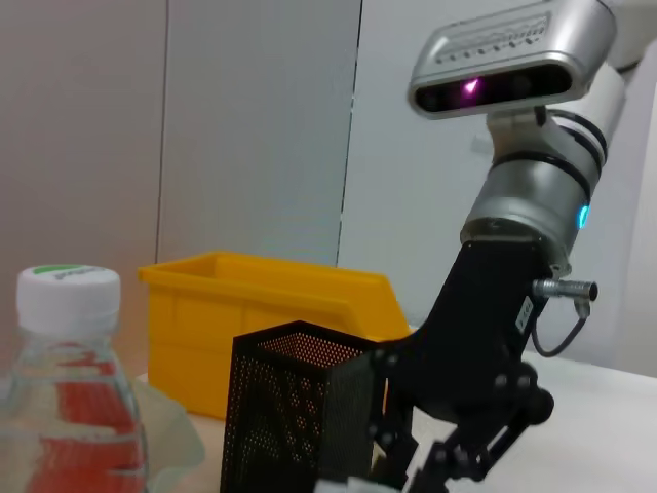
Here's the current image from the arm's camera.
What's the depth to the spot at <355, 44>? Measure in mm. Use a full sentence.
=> Along the camera's viewing axis, the spot at <355, 44> is 933 millimeters out.
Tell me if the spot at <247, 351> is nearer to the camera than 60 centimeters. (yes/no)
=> yes
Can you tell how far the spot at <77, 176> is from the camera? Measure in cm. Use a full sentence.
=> The depth of the spot at <77, 176> is 51.7 centimeters.
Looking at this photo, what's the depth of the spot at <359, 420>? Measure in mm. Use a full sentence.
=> From the viewpoint of this photo, the spot at <359, 420> is 396 millimeters away.
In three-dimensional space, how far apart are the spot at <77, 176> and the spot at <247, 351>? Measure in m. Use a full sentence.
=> From the spot at <77, 176> to the spot at <247, 351> it is 0.240 meters.
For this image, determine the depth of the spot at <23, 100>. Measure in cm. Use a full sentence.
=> The spot at <23, 100> is at a depth of 46.4 centimeters.
